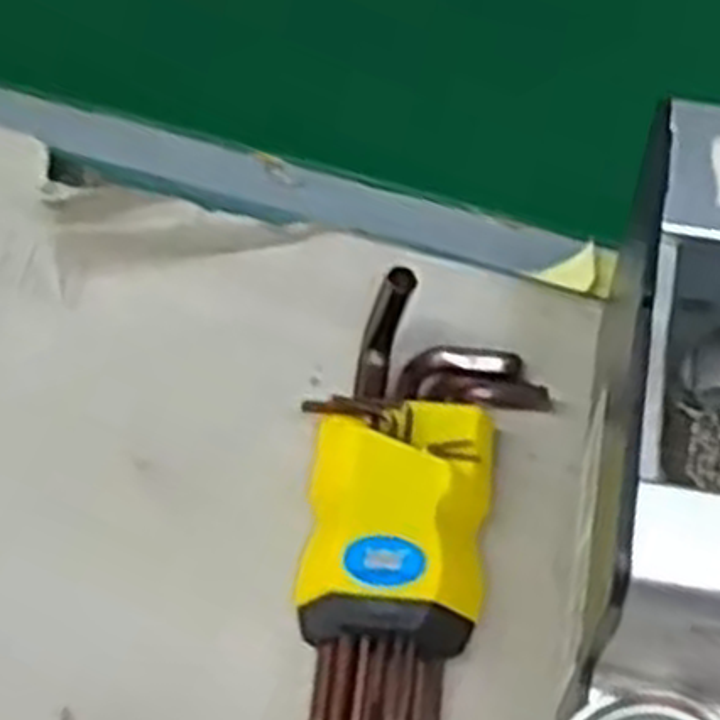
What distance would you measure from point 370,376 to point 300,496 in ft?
0.15

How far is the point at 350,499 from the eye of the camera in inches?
15.51

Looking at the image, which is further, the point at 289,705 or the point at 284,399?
the point at 284,399

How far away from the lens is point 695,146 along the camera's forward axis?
293mm

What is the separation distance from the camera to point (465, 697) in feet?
1.27

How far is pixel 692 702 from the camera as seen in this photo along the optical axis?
301mm

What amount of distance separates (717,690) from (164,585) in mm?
185

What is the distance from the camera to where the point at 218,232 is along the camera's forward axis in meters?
0.45

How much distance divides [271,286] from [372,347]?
0.04 m

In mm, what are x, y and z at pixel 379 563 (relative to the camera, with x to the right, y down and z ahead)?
(6, 58, 382)

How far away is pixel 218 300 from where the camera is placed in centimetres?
44.8

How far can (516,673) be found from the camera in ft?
1.30

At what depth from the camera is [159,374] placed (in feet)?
1.48

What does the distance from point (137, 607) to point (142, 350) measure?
0.09 metres

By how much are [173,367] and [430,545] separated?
0.12 meters

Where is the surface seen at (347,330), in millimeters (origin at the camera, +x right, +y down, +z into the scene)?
(-4, -11, 441)

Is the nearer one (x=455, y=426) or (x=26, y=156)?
(x=455, y=426)

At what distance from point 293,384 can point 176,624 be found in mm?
84

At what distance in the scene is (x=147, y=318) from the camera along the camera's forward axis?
1.494 ft

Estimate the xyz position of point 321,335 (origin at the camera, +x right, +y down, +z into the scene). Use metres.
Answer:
(-0.013, -0.009, 0.441)
